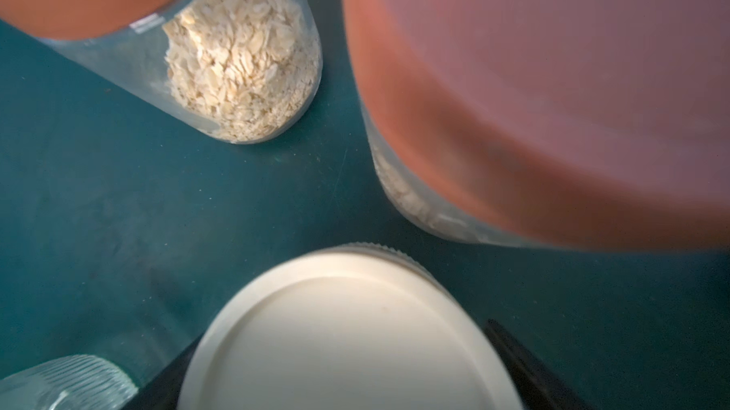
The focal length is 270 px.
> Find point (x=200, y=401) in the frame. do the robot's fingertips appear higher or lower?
Higher.
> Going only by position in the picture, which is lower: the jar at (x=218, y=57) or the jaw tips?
The jaw tips.
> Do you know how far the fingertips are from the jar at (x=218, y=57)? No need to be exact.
Around 10 cm.
